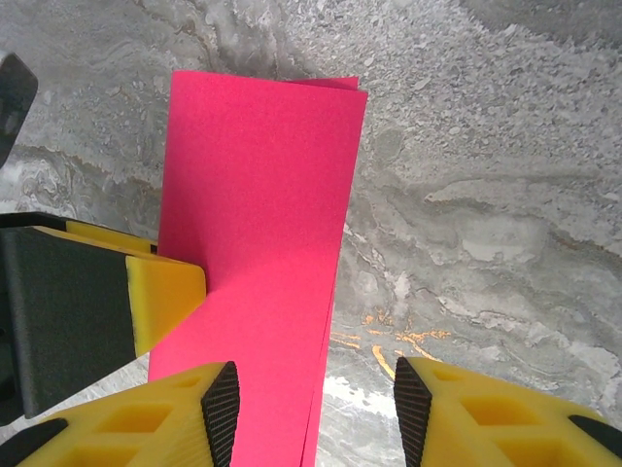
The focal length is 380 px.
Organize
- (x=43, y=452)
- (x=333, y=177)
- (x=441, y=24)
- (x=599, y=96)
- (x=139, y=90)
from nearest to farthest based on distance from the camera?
(x=43, y=452)
(x=599, y=96)
(x=441, y=24)
(x=333, y=177)
(x=139, y=90)

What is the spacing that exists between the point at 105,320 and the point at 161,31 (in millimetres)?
157

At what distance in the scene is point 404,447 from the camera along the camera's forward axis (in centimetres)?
8.8

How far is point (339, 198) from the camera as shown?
0.492ft

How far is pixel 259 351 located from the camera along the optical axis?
0.166 meters

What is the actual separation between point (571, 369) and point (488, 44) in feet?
0.340

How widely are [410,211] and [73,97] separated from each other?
24.2cm

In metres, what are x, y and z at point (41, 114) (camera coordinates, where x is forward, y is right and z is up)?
(0.277, -0.200, 0.088)

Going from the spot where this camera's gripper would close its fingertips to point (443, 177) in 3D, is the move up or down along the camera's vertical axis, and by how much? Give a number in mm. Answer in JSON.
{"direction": "up", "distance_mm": 55}

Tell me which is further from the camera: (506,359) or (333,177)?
(333,177)

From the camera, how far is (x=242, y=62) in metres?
0.173

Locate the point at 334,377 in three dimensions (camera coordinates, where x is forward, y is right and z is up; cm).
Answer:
(15.7, 0.9, -6.0)

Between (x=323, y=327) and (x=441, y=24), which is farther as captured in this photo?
(x=323, y=327)

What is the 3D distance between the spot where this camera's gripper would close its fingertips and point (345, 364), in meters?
0.065

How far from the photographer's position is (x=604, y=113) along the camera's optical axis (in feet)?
0.346

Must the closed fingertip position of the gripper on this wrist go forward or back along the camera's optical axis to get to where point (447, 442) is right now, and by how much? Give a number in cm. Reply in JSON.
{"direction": "back", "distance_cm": 3.2}

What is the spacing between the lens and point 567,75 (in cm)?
11.0

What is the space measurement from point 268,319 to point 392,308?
5.4 cm

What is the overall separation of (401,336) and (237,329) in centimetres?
7.1

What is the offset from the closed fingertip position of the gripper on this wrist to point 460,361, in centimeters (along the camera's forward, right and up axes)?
(3.7, 5.0, -0.9)

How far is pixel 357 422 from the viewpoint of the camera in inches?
6.03

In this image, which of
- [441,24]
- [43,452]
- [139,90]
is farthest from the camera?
[139,90]

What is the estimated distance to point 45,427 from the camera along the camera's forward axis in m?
0.062

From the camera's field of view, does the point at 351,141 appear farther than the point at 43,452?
Yes

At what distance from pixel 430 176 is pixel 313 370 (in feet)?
0.302

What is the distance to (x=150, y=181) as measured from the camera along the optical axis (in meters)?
0.214

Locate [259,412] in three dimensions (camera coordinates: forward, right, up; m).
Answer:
(0.169, -0.024, -0.080)
